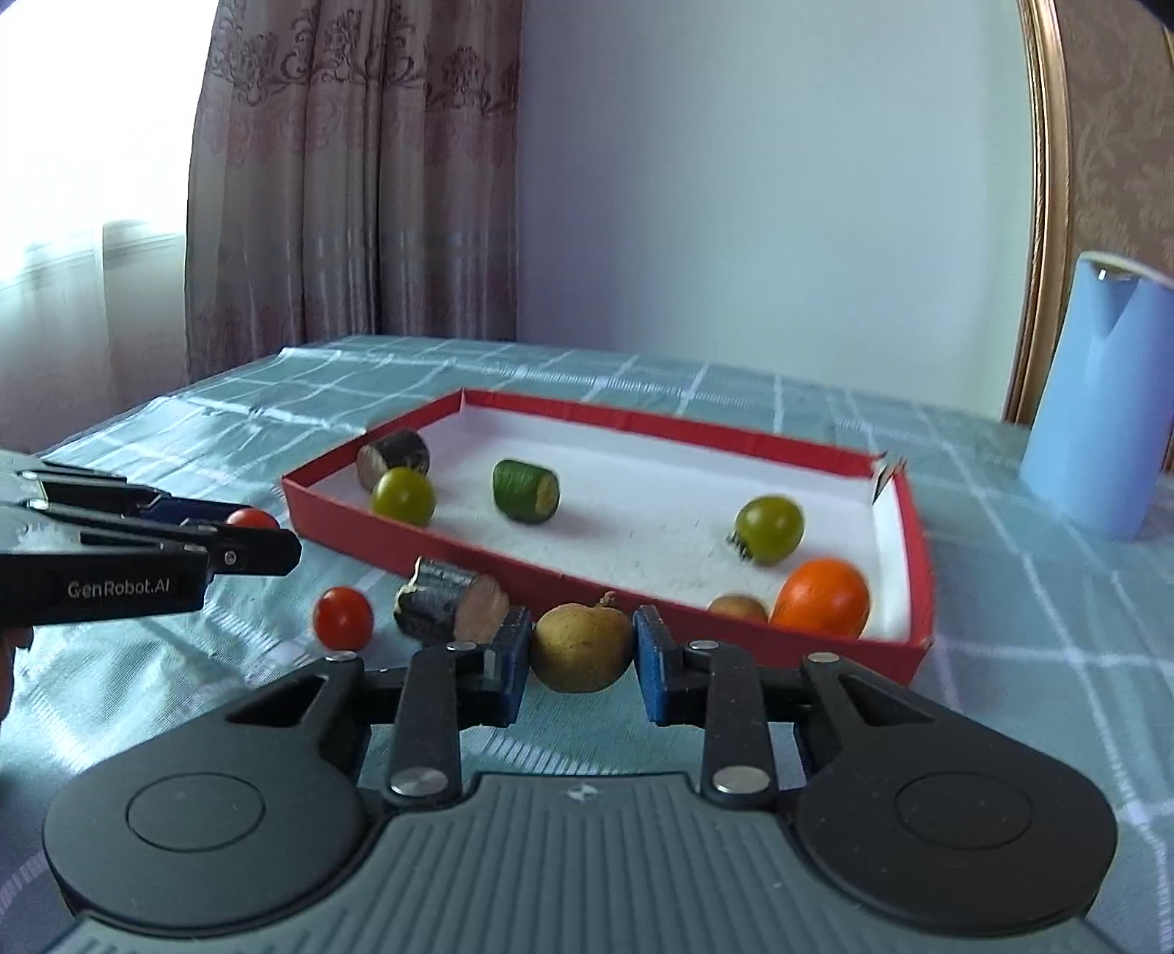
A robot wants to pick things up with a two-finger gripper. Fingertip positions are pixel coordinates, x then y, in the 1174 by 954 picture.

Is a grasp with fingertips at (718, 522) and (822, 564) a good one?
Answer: Yes

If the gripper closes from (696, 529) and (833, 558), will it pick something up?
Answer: Yes

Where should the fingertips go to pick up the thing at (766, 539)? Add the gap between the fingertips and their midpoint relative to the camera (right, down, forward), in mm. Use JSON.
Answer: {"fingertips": [[696, 556], [826, 539]], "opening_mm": 80, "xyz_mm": [95, 30, 269]}

